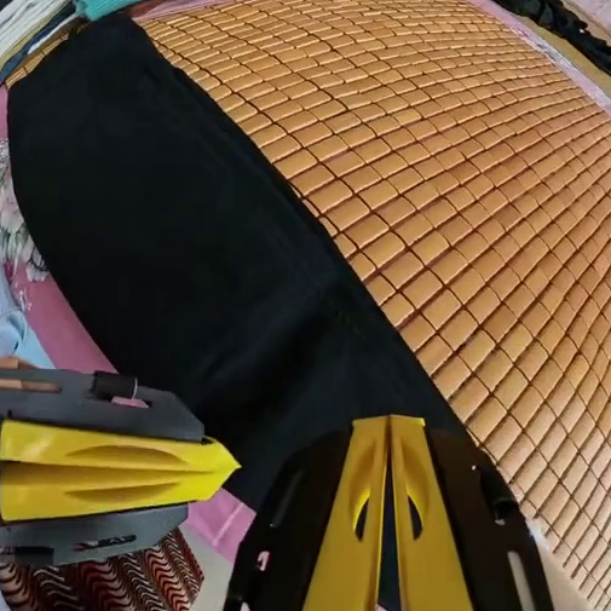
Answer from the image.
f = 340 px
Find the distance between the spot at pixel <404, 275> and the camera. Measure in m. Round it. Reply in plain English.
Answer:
The spot at pixel <404, 275> appears at a camera distance of 0.29 m.
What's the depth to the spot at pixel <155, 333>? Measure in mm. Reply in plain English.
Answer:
From the lens, the spot at pixel <155, 333> is about 261 mm away.
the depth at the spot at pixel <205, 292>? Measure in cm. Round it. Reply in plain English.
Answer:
The distance between the lens and the spot at pixel <205, 292> is 27 cm.
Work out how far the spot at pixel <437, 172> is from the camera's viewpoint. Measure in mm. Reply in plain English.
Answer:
The spot at pixel <437, 172> lies at roughly 346 mm from the camera.
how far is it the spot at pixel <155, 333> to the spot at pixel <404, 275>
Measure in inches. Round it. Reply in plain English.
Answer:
Measured in 3D, the distance from the spot at pixel <155, 333> to the spot at pixel <404, 275> is 8 in.
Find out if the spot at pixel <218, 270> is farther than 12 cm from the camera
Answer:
Yes
